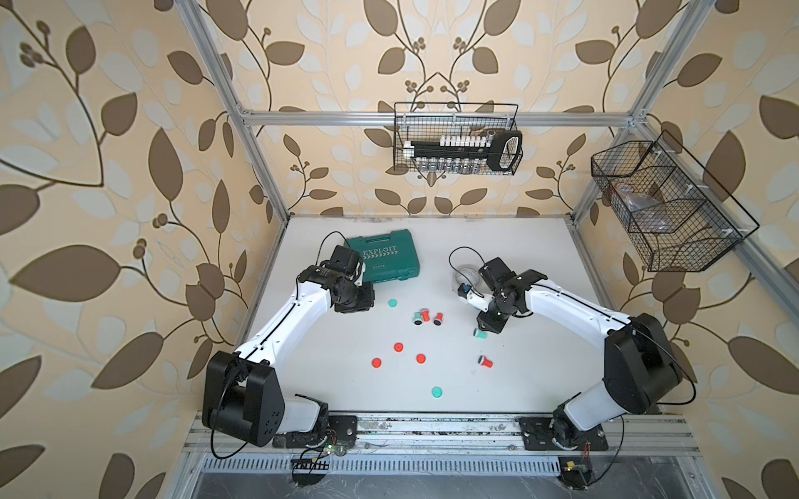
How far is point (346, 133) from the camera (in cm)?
98.8
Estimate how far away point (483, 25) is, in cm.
76.4
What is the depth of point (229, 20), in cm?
76.4
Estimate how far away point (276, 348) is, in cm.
45.5
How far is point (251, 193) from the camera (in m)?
1.04
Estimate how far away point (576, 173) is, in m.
1.10
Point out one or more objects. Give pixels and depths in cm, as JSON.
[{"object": "aluminium cage frame", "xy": [630, 119], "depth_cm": 91.8}, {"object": "plastic bag in basket", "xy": [649, 214], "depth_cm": 71.5}, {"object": "black white tool in basket", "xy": [502, 151], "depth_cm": 85.0}]
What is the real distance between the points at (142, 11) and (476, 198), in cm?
104.8
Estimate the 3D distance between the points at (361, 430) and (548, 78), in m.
1.06
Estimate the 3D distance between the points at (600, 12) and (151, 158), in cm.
107.9
